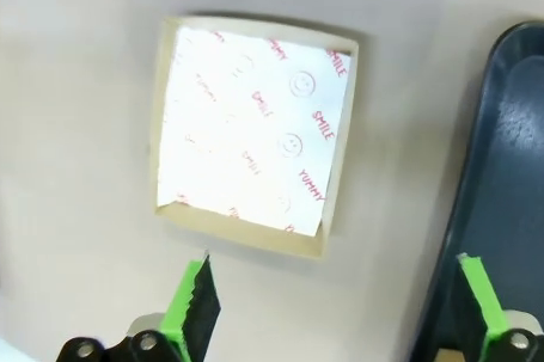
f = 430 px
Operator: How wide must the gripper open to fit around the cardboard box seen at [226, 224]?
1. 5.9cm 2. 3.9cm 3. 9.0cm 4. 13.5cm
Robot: 4. 13.5cm
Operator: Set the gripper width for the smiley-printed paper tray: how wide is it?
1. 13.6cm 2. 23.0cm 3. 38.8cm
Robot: 1. 13.6cm
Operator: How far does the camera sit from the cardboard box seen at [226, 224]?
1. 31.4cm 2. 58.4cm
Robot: 1. 31.4cm
